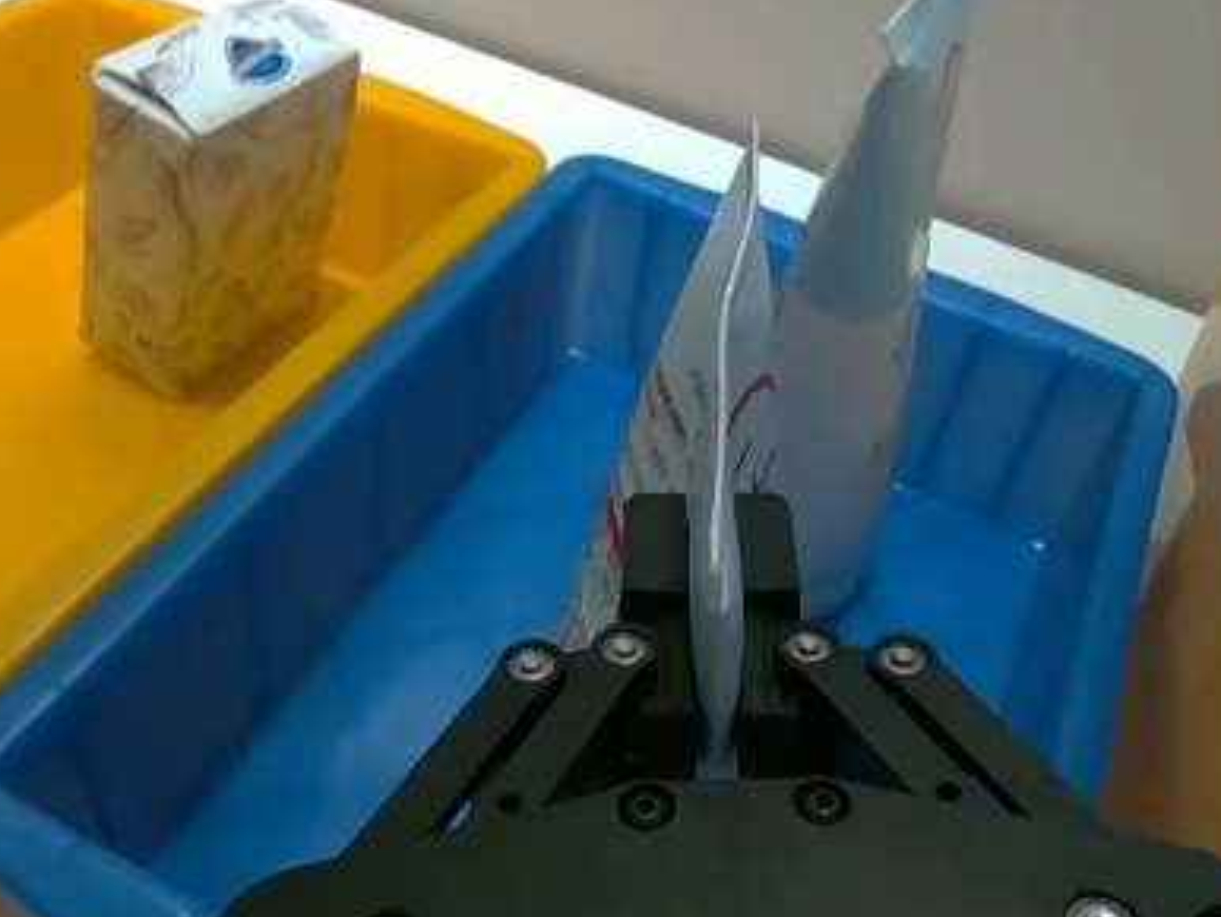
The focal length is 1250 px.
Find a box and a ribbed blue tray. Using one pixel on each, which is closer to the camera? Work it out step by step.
Box: pixel (226, 109), depth ≈ 27.7 cm
Ribbed blue tray: pixel (226, 716), depth ≈ 25.1 cm
Comparison: 25.1 < 27.7
Closer to the camera: ribbed blue tray
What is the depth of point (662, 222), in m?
0.352
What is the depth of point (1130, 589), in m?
0.259
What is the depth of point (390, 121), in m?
0.348
